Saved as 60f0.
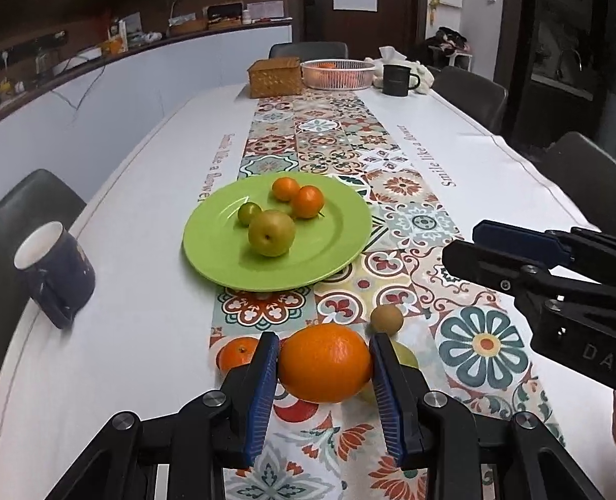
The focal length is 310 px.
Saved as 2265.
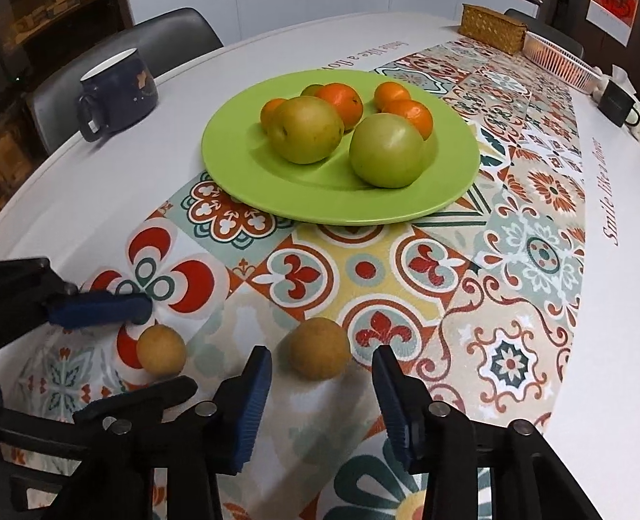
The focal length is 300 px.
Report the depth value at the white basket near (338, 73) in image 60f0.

Roughly 86.1 centimetres.

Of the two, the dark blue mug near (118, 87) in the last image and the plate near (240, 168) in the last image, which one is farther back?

The dark blue mug.

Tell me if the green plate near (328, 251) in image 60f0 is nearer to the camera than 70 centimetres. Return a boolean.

True

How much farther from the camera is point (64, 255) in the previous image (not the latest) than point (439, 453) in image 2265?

20.4 centimetres.

